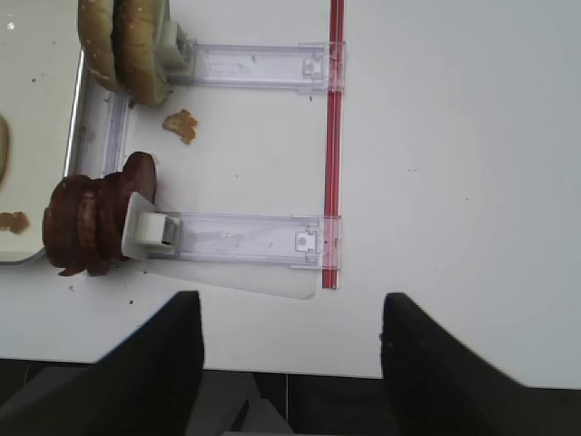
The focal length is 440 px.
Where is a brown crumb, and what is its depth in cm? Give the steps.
Position in the image: (180, 123)
Edges: (169, 115), (195, 134)
Size in pixels = sqrt((195 - 169)**2 + (134 - 115)**2) = 32 px
True size ~ 2.4 cm
Depth = focal length * true size / size in pixels = 440 * 2.4 / 32 = 33.0 cm
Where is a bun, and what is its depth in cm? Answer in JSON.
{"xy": [95, 13], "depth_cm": 25.0}
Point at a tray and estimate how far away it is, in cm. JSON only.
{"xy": [41, 58], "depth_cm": 34.7}
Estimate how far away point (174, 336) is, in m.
0.094
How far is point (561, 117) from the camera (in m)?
0.330
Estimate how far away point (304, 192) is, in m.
0.323
